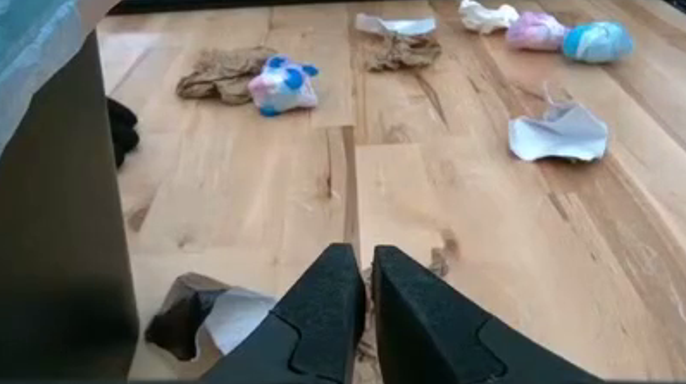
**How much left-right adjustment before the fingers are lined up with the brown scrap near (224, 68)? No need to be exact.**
10 cm to the left

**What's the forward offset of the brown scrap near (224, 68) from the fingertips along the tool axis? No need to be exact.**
40 cm

